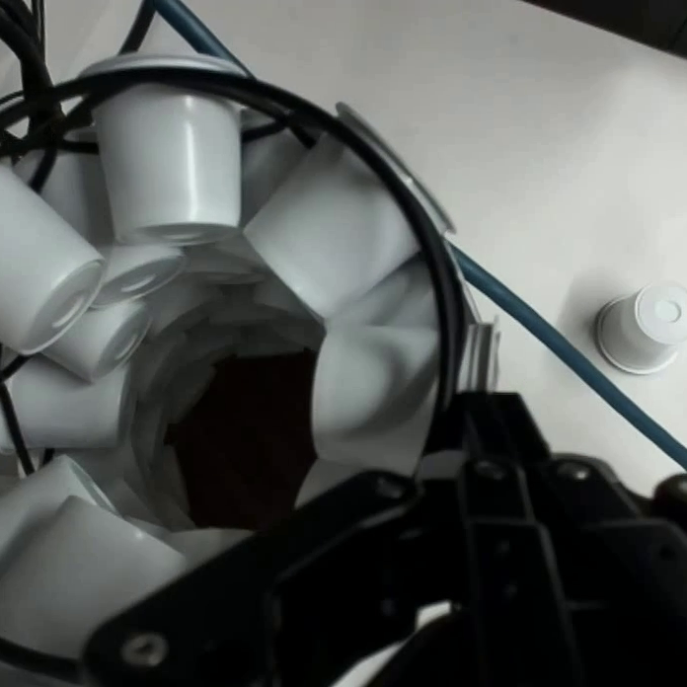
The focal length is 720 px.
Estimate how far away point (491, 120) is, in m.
0.485
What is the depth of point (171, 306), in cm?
27.8
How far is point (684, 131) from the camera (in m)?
0.478
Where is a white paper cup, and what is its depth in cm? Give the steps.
Position in the image: (169, 129)
Edge pixels: (103, 163), (240, 163)
Size in the image = 240 − 103 = 137 px
True size ≈ 3.6 cm
Distance from the camera = focal length × true size / size in the image = 720 × 3.6 / 137 = 18.9 cm
